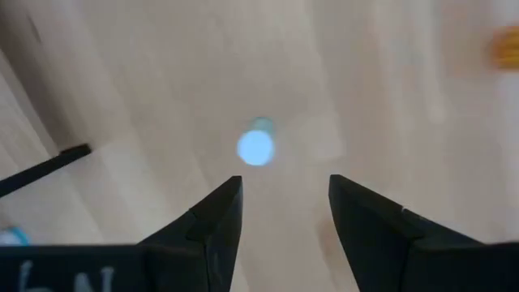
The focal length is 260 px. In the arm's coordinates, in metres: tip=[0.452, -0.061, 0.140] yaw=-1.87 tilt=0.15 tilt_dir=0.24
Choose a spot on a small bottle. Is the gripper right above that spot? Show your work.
Small bottle: pixel (256, 148)
Going straight down, the gripper lands at: (282, 129)
Offset right in the image ≈ -0.019 m
Offset up in the image ≈ -0.002 m
Image right, in the arm's axes = (cos(yaw), sin(yaw)) = (cos(-1.87), sin(-1.87)) = (-0.295, -0.956)
Image up, in the arm's axes = (-sin(yaw), cos(yaw)) = (0.956, -0.295)
Move = offset right · image right + offset up · image up = -0.019 · (-0.295, -0.956) + (-0.002) · (0.956, -0.295) = (0.004, 0.019) m
New position = tip + move = (0.452, -0.061) + (0.004, 0.019) = (0.456, -0.042) m
Length of the move = √(0.004² + 0.019²) = 0.019 m
Lined up (within 0.02 m)? 0.019 < 0.02, so yes
